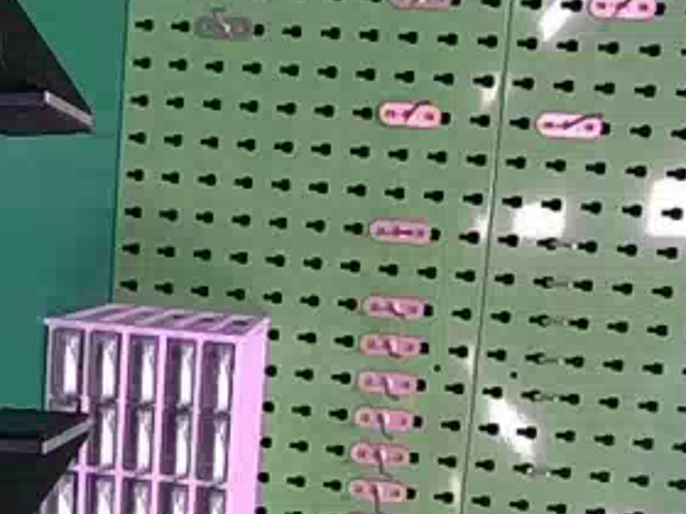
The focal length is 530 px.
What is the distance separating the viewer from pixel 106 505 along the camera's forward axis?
560 millimetres

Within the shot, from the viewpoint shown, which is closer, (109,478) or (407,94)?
(109,478)

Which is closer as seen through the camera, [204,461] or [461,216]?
[204,461]

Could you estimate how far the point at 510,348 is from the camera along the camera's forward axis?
27.36 inches

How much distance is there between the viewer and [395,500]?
0.706m

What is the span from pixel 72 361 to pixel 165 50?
417 millimetres

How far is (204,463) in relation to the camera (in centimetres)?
56.3

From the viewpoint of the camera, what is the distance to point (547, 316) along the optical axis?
69.9cm

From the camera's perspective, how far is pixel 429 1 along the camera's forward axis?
2.240ft

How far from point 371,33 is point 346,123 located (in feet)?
0.410

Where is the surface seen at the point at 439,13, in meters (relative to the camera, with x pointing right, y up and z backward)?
(0.122, 0.310, -0.683)

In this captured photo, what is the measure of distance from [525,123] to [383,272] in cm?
26.8

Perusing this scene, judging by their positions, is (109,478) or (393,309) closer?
(109,478)

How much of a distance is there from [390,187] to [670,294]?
1.297 ft

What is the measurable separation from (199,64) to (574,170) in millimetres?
503

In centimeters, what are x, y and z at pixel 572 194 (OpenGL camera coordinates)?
(29.0, 7.9, -68.6)

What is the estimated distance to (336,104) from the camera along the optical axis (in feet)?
2.267

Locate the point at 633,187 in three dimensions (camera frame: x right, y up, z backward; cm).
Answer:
(36.6, 8.8, -68.3)

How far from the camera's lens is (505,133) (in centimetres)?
68.5

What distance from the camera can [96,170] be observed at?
65.0 centimetres

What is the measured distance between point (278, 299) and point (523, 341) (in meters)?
0.328
